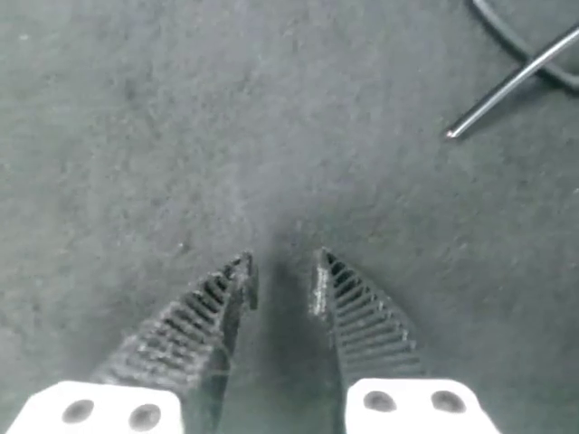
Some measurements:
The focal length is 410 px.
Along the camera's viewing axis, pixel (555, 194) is 12.4 cm out.
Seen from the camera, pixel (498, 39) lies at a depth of 12.0 cm.
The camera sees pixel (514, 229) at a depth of 12.6 cm.
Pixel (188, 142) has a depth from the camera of 12.9 cm.
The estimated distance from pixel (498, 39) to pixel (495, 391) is 10.9 cm.
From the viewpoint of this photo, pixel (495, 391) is 13.2 cm away.
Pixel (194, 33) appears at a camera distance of 12.4 cm.
